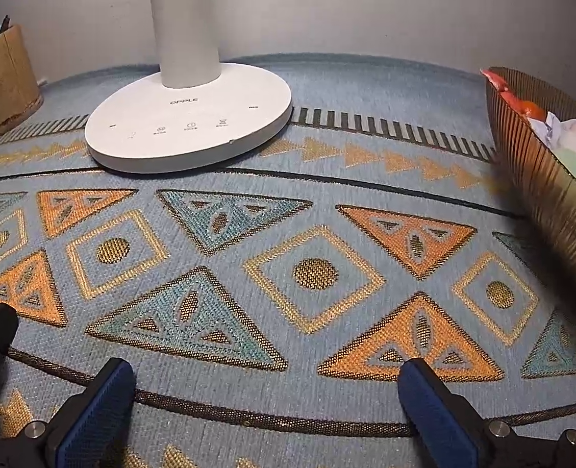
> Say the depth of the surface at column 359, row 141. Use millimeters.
210
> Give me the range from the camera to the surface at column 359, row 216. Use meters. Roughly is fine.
0.16
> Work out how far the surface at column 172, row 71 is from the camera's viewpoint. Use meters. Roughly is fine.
0.21
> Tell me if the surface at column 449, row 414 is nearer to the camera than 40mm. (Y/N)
N
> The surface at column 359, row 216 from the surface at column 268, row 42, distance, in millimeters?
213
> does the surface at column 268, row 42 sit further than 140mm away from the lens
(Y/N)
Y
